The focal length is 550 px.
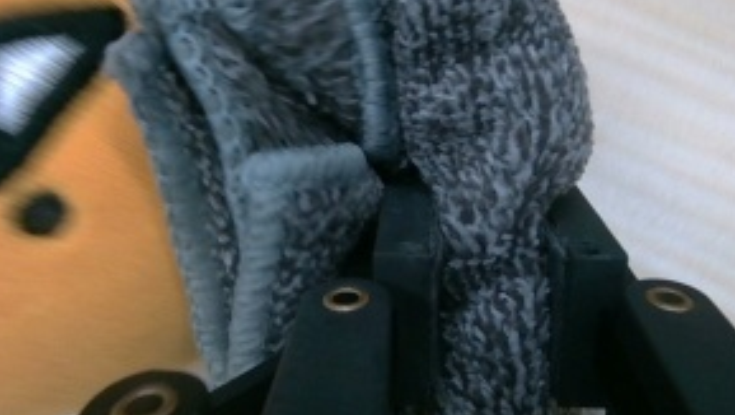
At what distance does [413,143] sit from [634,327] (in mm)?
39

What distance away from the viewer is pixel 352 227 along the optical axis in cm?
8.9

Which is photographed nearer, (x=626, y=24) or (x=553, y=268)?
(x=553, y=268)

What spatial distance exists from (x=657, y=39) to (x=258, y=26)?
13.8 cm

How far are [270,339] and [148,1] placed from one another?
0.055 m

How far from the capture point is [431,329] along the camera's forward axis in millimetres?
75

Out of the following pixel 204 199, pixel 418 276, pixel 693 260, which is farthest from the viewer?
pixel 693 260

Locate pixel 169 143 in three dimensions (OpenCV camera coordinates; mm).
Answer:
(-31, -10, 92)

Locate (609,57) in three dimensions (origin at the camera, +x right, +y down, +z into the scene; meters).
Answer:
(0.076, -0.047, 0.164)

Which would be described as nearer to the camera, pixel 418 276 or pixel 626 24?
pixel 418 276

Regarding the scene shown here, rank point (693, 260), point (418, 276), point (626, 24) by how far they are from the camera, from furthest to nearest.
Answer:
point (626, 24) → point (693, 260) → point (418, 276)

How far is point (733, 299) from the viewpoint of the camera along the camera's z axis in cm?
14.0

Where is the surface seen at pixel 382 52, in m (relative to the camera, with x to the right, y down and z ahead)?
(0.002, -0.023, 0.080)

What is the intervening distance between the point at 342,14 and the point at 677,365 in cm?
6.3

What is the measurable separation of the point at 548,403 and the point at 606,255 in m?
0.023

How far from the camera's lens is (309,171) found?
0.275 ft

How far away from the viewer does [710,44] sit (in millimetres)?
162

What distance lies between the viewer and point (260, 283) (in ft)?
0.287

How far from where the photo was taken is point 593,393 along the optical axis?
0.075m

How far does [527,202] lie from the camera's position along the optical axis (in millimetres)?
77

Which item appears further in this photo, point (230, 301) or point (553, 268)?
point (230, 301)

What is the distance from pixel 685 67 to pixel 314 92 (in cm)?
13.3

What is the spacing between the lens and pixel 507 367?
7.5cm
